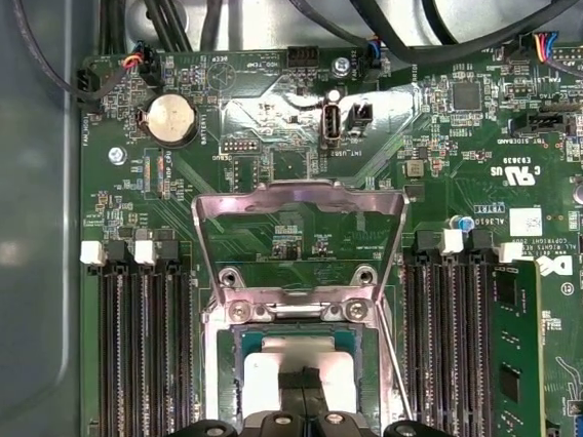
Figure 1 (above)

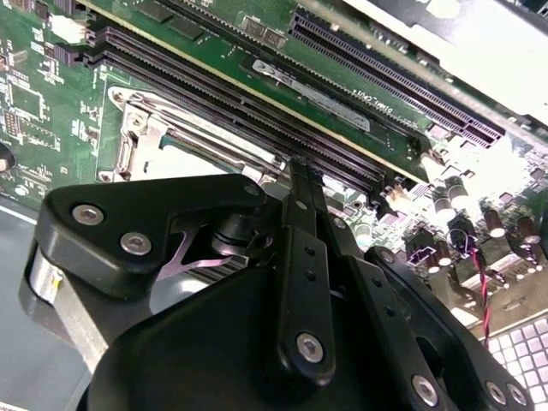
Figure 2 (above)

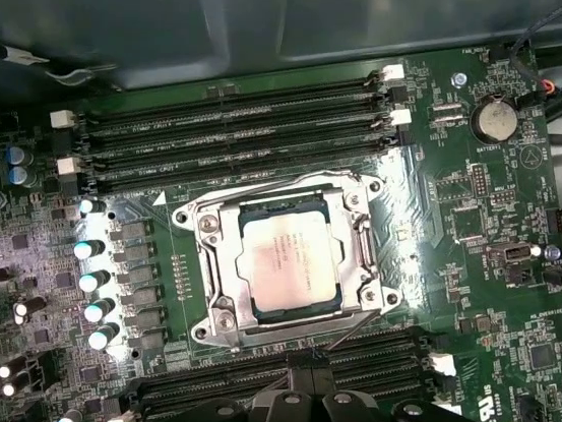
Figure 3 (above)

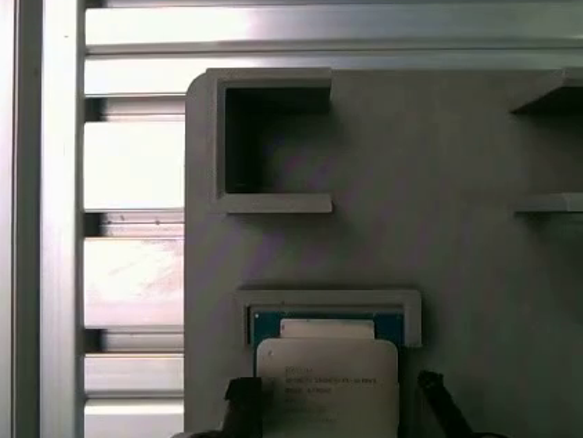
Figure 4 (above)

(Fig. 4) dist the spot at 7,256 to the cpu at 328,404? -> Approximately 0.119 meters.
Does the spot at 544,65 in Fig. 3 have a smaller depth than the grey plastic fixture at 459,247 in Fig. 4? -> Nope.
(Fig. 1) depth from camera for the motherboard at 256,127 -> Approximately 0.170 meters.
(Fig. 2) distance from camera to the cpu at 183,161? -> Approximately 0.165 meters.
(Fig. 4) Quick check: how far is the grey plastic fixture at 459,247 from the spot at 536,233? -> Approximately 0.026 meters.
